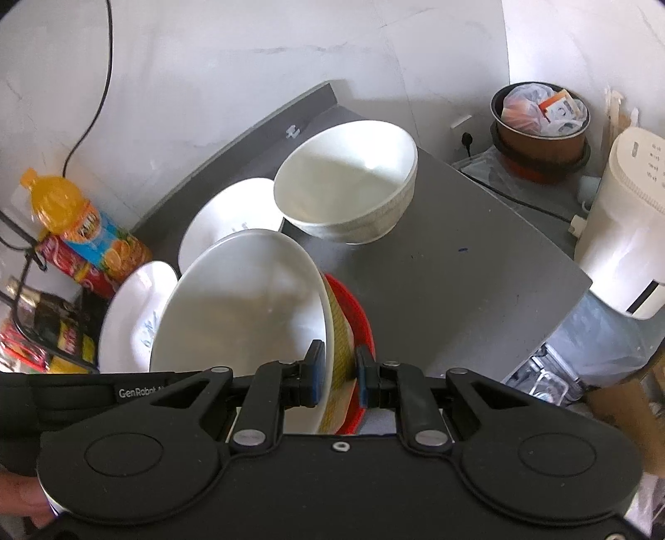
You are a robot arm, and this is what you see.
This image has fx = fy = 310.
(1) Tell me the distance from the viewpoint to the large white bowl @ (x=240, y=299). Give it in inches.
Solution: 8.0 inches
